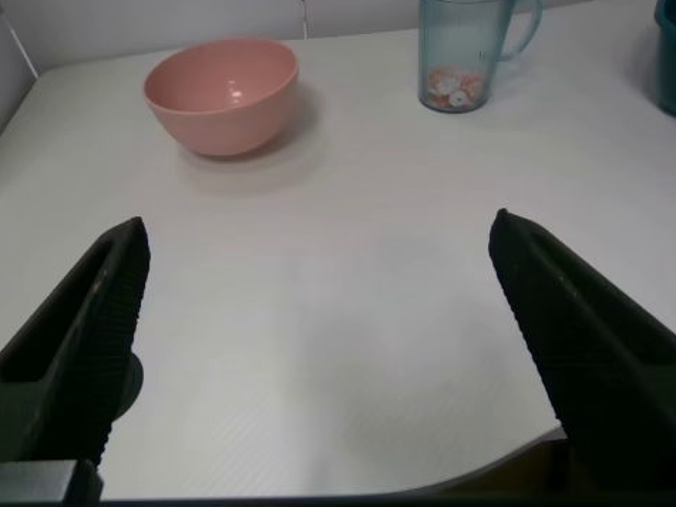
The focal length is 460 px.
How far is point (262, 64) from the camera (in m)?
0.48
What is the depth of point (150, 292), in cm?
35.0
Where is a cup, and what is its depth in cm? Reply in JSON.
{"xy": [464, 20], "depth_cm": 39.1}
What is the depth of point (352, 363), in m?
0.29
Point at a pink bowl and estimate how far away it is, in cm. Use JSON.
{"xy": [221, 87], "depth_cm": 49.9}
